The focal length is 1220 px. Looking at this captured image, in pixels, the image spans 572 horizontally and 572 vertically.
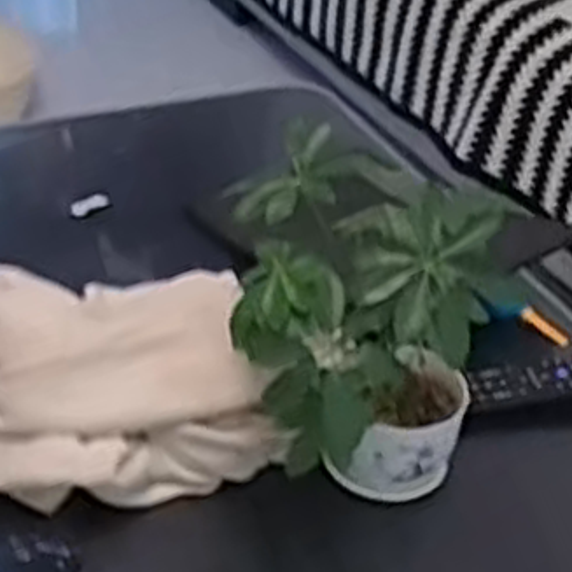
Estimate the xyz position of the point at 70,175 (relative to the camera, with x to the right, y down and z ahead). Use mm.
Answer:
(-223, -113, 1292)

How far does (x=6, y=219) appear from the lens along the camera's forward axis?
1.227 metres

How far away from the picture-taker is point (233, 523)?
3.160 ft

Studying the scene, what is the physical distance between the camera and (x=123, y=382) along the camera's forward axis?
0.918m

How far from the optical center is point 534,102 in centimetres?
181.7

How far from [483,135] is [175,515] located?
1124 millimetres

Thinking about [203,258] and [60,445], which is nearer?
[60,445]

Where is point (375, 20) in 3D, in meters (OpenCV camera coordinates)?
(0.159, -0.467, 2.194)

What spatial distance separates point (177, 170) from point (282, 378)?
1.752ft

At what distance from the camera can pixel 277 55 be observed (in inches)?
95.11

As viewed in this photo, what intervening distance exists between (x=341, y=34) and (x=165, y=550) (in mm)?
1516

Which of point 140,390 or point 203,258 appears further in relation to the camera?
point 203,258

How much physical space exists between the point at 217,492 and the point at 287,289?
0.227 m

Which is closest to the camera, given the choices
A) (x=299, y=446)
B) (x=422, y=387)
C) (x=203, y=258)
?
(x=299, y=446)

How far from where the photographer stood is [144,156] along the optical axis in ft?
4.311

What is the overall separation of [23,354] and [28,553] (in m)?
0.155

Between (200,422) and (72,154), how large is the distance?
19.12 inches

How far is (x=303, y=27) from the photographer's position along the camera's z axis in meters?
2.370

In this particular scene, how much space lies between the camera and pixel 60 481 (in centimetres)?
88.9

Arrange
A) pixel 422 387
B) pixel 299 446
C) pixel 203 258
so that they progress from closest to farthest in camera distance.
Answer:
pixel 299 446 < pixel 422 387 < pixel 203 258

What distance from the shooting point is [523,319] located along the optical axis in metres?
1.137

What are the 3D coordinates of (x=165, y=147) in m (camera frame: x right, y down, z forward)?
(-0.129, -0.147, 1.331)
